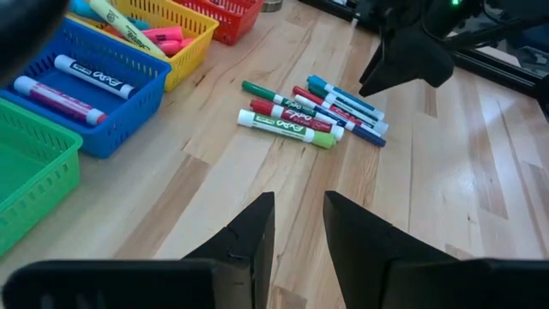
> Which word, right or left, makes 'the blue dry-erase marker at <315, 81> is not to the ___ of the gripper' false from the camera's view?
right
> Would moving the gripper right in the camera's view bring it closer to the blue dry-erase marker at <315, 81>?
yes
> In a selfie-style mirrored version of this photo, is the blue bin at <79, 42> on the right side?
yes
